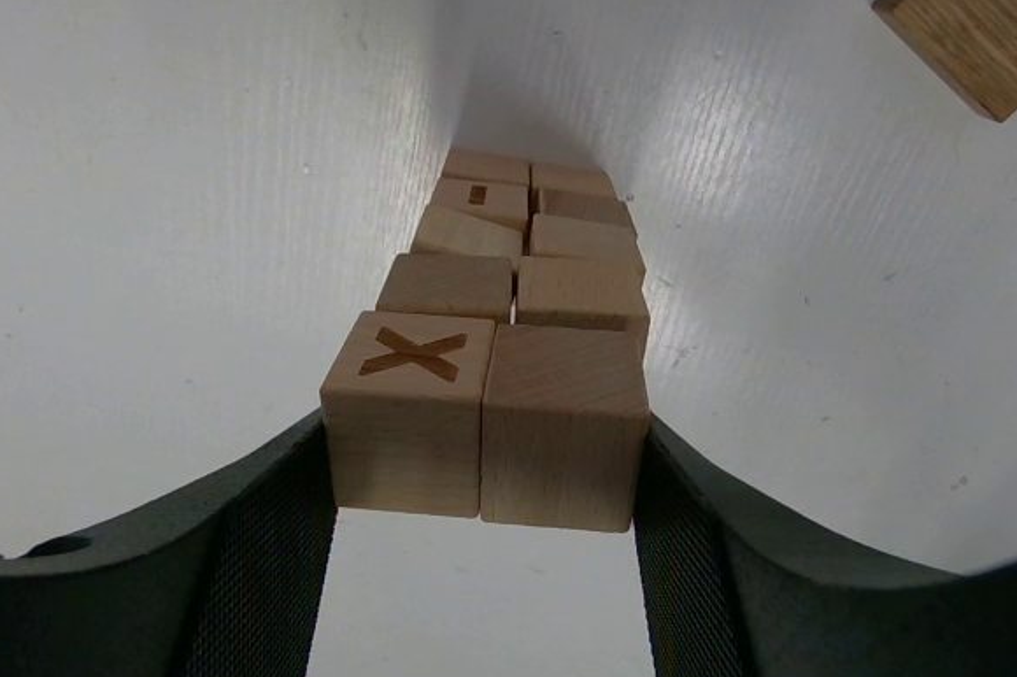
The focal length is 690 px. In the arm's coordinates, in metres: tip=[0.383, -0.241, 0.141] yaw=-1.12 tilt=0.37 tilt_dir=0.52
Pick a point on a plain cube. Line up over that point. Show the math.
Plain cube: at (451, 286)
Where the gripper would land: (485, 417)
Error right in the picture ~ -0.009 m
Error up in the picture ~ 0.020 m
Picture right, in the arm's axes = (cos(yaw), sin(yaw)) = (cos(-1.12), sin(-1.12)) = (0.436, -0.900)
Picture up, in the arm's axes = (-sin(yaw), cos(yaw)) = (0.900, 0.436)
Move = error right * picture right + error up * picture up = -0.009 * (0.436, -0.900) + 0.020 * (0.900, 0.436) = (0.014, 0.017) m
Goal = tip + move = (0.383, -0.241) + (0.014, 0.017) = (0.397, -0.224) m
Length of the move = sqrt(0.014**2 + 0.017**2) = 0.022 m
Lined up already (within 0.02 m)? 0.022 >= 0.02, so no
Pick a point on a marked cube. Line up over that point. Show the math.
Marked cube: at (404, 384)
Where the gripper would land: (485, 417)
Error right in the picture ~ -0.013 m
Error up in the picture ~ 0.019 m
Picture right, in the arm's axes = (cos(yaw), sin(yaw)) = (cos(-1.12), sin(-1.12)) = (0.436, -0.900)
Picture up, in the arm's axes = (-sin(yaw), cos(yaw)) = (0.900, 0.436)
Move = error right * picture right + error up * picture up = -0.013 * (0.436, -0.900) + 0.019 * (0.900, 0.436) = (0.011, 0.020) m
Goal = tip + move = (0.383, -0.241) + (0.011, 0.020) = (0.394, -0.221) m
Length of the move = sqrt(0.011**2 + 0.020**2) = 0.023 m
Lined up already (within 0.02 m)? 0.023 >= 0.02, so no
